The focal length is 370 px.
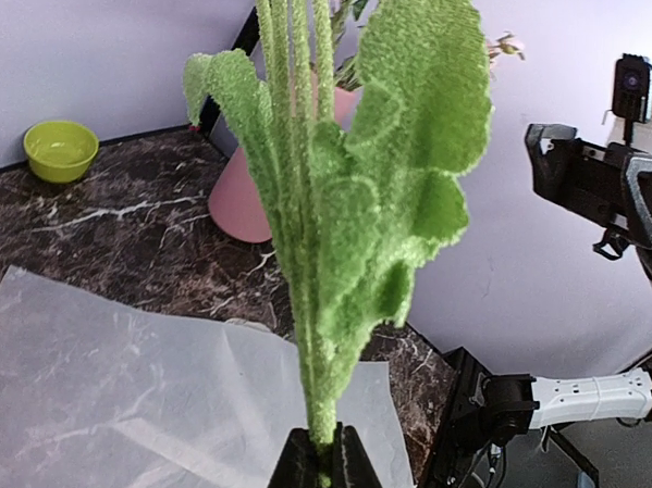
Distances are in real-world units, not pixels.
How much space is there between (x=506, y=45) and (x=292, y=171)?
1.395ft

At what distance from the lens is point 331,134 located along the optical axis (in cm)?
7.4

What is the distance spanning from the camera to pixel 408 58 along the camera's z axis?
0.230 ft

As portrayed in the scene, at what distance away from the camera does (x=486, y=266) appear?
632 millimetres

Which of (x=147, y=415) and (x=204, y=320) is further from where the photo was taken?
(x=204, y=320)

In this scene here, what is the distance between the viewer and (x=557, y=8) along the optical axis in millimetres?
422

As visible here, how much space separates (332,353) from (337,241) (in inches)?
0.99

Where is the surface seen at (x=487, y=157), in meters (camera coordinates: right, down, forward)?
(0.266, -0.143, 0.567)

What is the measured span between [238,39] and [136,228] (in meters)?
0.437

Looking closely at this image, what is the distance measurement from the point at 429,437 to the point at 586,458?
58.9 cm

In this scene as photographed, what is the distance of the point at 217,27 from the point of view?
0.582 metres

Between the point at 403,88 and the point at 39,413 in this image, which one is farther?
the point at 39,413

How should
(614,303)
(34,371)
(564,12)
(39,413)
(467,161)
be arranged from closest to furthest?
1. (467,161)
2. (39,413)
3. (34,371)
4. (564,12)
5. (614,303)

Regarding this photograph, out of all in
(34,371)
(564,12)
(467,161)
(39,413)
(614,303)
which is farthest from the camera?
(614,303)

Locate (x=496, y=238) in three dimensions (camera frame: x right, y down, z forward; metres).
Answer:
(0.298, -0.010, 0.606)

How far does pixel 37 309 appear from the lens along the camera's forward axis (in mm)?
312

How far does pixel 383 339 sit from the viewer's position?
593 millimetres

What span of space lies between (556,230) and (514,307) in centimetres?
16.5

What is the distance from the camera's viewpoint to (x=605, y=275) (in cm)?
53.6

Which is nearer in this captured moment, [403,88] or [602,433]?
[403,88]

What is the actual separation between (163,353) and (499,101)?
1.947 feet

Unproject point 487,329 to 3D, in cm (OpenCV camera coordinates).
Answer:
(31.5, 16.7, 67.2)

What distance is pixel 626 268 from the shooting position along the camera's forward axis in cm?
51.5
